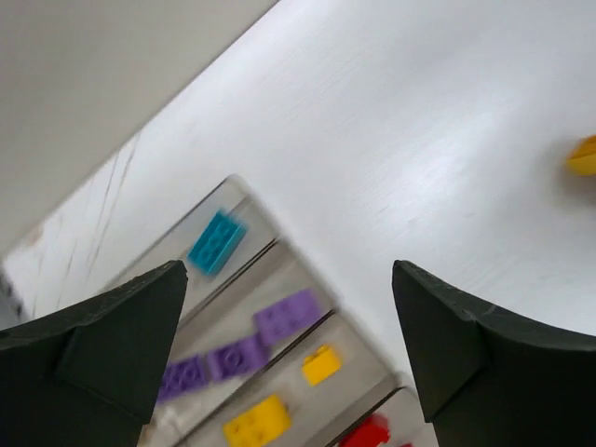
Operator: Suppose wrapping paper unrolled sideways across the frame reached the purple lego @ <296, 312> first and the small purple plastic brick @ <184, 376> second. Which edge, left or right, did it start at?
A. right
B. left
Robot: A. right
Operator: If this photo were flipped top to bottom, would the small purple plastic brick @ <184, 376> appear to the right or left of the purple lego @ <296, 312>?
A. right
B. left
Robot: B. left
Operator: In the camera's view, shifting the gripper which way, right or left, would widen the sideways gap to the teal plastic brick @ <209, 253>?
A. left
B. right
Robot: B. right
